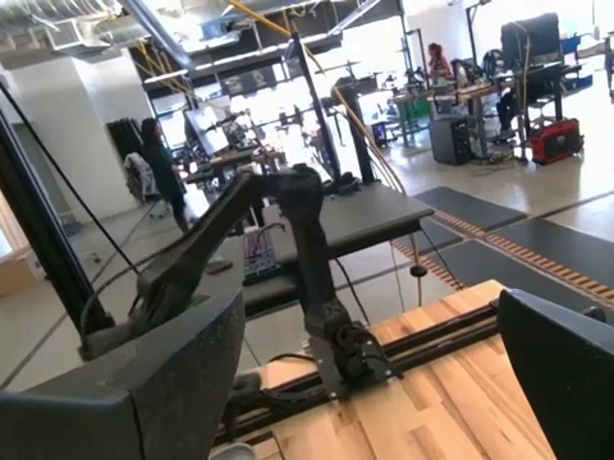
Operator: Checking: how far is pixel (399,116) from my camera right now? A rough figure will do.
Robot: About 532 cm from the camera.
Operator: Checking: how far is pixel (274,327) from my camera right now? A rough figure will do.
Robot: About 264 cm from the camera.
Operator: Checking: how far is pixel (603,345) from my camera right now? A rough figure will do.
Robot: About 7 cm from the camera.
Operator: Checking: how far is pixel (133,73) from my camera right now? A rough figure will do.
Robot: About 514 cm from the camera.
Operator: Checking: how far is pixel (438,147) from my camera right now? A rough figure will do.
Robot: About 539 cm from the camera.
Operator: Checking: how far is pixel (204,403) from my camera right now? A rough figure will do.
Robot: About 8 cm from the camera.
